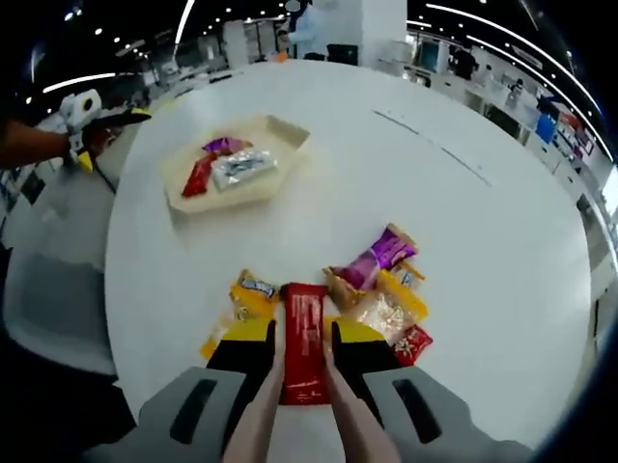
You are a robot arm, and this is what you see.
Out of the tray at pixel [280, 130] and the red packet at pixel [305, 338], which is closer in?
The red packet

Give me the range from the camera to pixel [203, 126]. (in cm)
40 cm

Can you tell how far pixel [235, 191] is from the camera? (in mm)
227 mm

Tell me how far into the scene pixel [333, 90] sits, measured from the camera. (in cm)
50 cm

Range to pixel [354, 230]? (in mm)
198 mm

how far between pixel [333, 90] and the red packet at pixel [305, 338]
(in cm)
63 cm

